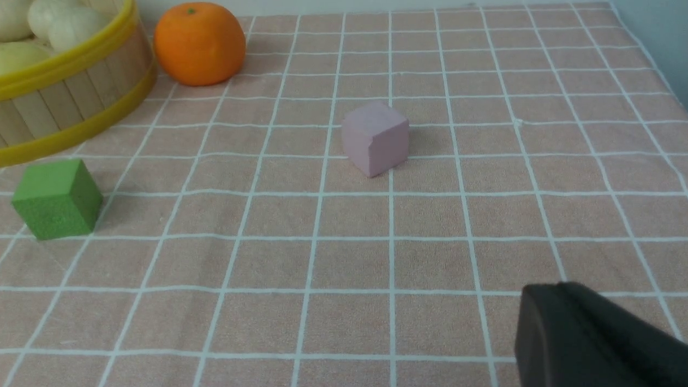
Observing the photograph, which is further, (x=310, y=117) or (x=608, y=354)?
(x=310, y=117)

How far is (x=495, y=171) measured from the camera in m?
0.35

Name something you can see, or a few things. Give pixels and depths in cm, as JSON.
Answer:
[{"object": "basket", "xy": [68, 102], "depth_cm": 38.5}]

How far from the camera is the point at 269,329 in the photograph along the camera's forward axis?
0.27 m

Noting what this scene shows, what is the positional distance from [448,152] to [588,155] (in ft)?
0.33

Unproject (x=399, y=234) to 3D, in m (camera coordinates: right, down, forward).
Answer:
(0.035, 0.026, 0.315)

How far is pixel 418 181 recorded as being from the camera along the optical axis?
0.35 m

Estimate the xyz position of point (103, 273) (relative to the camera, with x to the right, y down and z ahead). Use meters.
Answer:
(-0.148, 0.049, 0.306)

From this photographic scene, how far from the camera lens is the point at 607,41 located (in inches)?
18.94

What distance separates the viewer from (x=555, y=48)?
0.48m

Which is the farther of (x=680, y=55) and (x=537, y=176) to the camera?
(x=680, y=55)

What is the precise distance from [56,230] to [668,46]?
1.764ft

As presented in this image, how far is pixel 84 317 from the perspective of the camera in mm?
283

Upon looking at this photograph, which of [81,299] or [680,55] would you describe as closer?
[81,299]

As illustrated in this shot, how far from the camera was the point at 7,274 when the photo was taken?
30.9 cm

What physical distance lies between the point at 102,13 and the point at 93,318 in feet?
1.08

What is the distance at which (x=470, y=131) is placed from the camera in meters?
0.39

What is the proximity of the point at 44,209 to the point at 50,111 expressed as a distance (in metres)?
0.10
